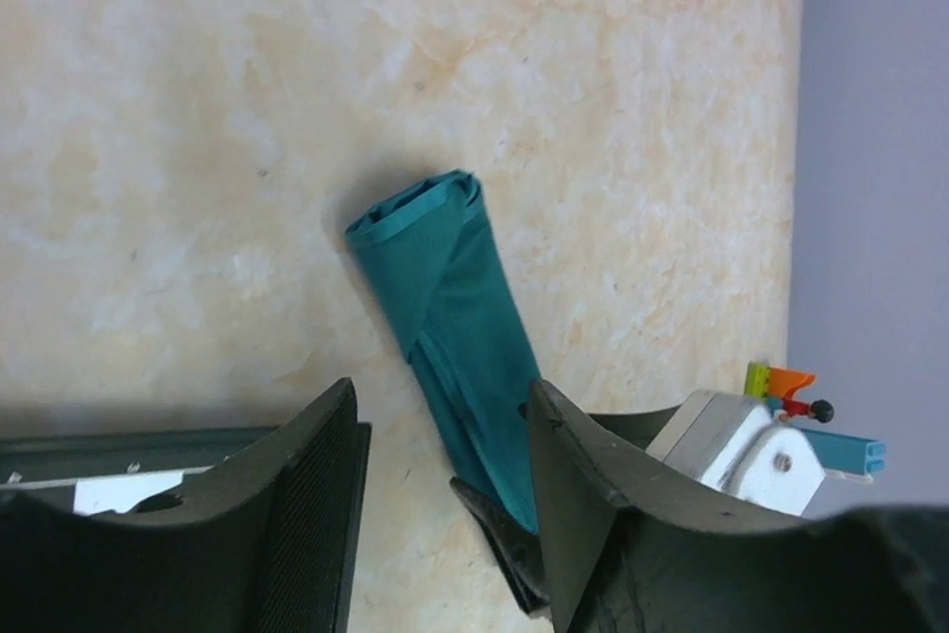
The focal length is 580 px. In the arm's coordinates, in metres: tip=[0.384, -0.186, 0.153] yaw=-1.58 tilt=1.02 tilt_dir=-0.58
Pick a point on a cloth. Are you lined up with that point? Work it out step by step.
Cloth: at (423, 245)
Spot straight below the gripper: (238, 347)
Error right in the image ≈ 0.084 m
Error up in the image ≈ 0.046 m
Image right, in the arm's axes = (cos(yaw), sin(yaw)) = (cos(-1.58), sin(-1.58)) = (-0.009, -1.000)
Image up, in the arm's axes = (-sin(yaw), cos(yaw)) = (1.000, -0.009)
Move = error right × image right + error up × image up = 0.084 × (-0.009, -1.000) + 0.046 × (1.000, -0.009) = (0.045, -0.084) m
Goal = tip + move = (0.384, -0.186) + (0.045, -0.084) = (0.429, -0.270) m
Length of the move = √(0.045² + (-0.084)²) = 0.095 m
Lined up (within 0.02 m)? 0.095 ≥ 0.02, so no
